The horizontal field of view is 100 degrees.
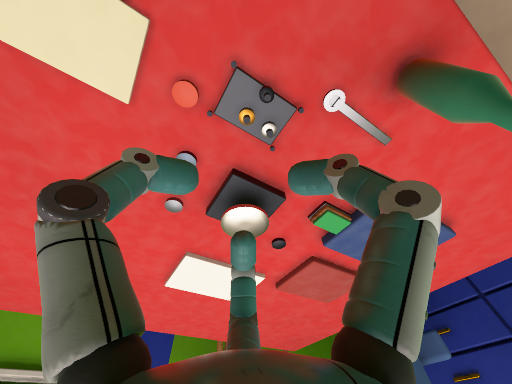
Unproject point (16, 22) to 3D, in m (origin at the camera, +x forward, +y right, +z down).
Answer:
(0.305, -0.341, -0.241)

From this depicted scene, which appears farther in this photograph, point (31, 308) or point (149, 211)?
point (31, 308)

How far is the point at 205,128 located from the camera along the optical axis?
1.396 ft

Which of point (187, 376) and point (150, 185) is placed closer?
point (187, 376)

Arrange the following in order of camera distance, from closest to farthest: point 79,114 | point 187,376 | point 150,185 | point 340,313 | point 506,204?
point 187,376 → point 150,185 → point 79,114 → point 506,204 → point 340,313

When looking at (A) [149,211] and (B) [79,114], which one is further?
(A) [149,211]

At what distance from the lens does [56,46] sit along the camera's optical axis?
325 mm

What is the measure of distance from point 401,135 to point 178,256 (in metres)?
0.69

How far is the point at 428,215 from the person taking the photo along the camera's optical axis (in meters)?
0.06

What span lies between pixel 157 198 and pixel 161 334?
145.4 cm

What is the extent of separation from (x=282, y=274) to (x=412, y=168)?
0.54m

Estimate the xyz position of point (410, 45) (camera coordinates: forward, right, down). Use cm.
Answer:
(35.0, 25.2, -23.9)

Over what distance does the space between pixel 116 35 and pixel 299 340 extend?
158.7 centimetres

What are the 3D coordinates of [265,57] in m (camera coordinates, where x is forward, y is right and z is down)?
(0.352, 0.016, -0.221)

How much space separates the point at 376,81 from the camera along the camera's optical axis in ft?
1.26

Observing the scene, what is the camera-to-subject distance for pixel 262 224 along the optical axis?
1.593 ft

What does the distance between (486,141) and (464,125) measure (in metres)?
0.08

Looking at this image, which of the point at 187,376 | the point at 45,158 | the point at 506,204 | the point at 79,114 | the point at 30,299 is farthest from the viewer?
the point at 30,299

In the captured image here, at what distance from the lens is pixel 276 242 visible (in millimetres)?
653

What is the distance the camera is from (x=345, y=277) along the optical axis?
77.8 cm

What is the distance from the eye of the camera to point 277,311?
1.02m

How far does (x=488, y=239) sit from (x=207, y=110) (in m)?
0.97

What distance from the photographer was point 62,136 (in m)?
0.42
